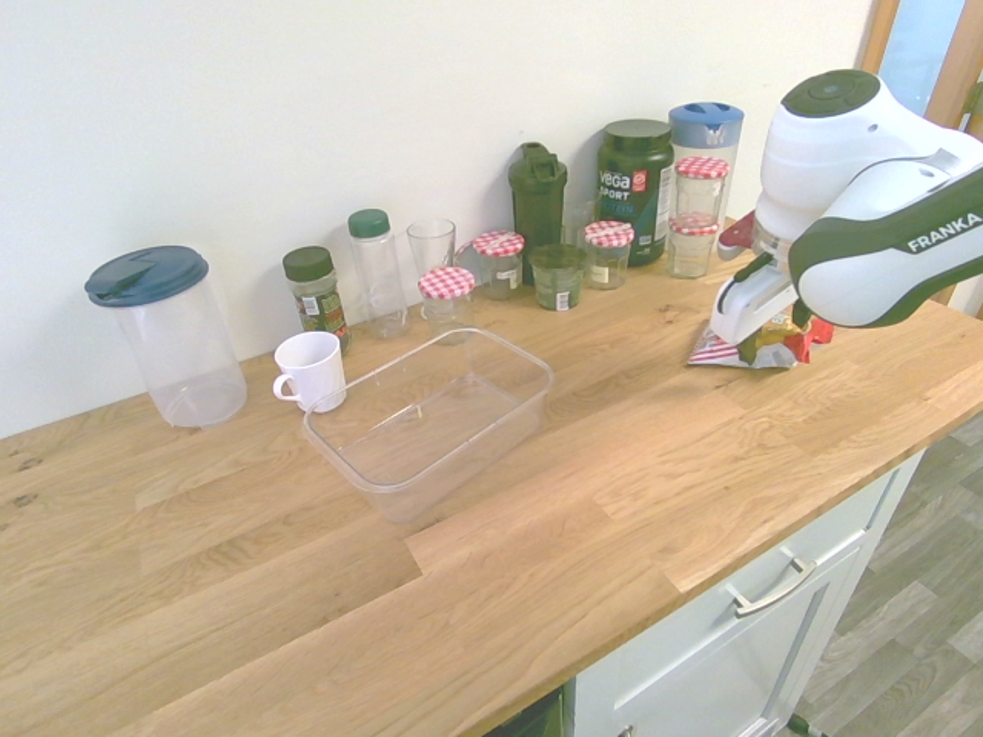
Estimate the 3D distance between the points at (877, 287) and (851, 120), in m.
0.136
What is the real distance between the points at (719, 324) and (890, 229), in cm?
24.2
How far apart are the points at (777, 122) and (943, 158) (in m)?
0.122
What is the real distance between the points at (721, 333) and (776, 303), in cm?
6.5
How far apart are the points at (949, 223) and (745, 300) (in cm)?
23.0
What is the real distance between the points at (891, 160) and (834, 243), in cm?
9.8
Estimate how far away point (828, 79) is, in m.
0.490
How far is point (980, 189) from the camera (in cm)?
35.6
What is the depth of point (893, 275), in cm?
42.2
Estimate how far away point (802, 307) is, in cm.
73.6
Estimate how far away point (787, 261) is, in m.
0.588
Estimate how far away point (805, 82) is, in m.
0.501
